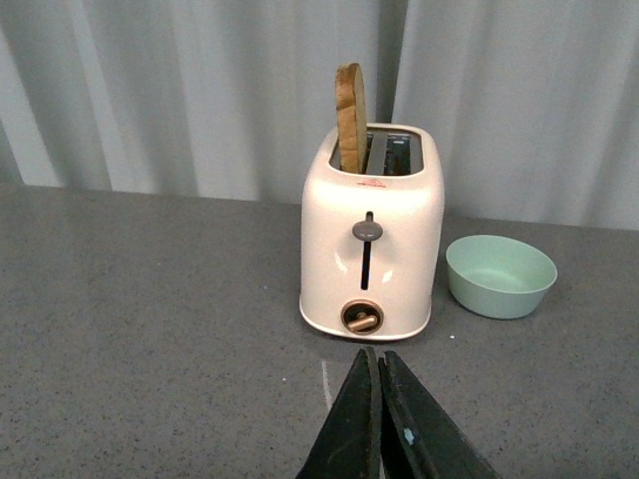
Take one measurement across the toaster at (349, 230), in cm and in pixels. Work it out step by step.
Actual size ≈ 12.0 cm
Endpoints: (301, 228), (439, 234)
Size in the image = √((439 − 301)² + (234 − 228)²) = 138 px
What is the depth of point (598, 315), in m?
0.514
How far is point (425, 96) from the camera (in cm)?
62.7
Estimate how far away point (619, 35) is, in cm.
55.9
